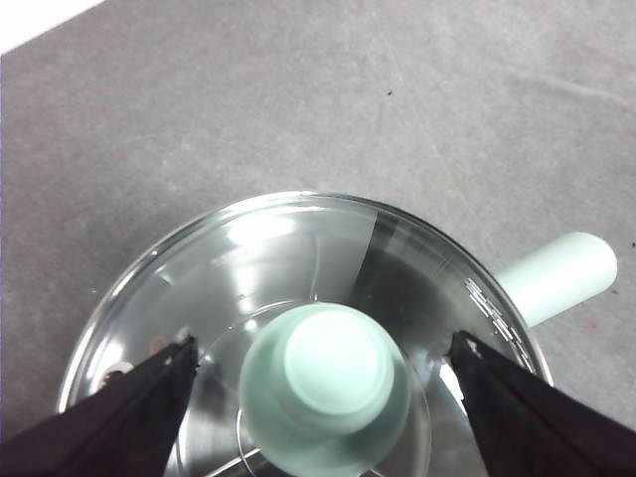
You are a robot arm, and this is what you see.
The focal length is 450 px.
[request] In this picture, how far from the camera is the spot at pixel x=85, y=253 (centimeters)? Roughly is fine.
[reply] The spot at pixel x=85, y=253 sits about 32 centimeters away.
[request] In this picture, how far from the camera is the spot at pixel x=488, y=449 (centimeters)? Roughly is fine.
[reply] The spot at pixel x=488, y=449 sits about 10 centimeters away.
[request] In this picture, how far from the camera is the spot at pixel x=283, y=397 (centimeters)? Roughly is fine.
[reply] The spot at pixel x=283, y=397 sits about 11 centimeters away.
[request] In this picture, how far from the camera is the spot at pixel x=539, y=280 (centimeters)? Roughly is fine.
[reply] The spot at pixel x=539, y=280 sits about 21 centimeters away.
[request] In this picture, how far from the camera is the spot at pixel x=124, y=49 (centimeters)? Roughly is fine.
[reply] The spot at pixel x=124, y=49 sits about 42 centimeters away.
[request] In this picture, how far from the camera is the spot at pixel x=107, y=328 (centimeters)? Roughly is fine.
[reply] The spot at pixel x=107, y=328 sits about 15 centimeters away.
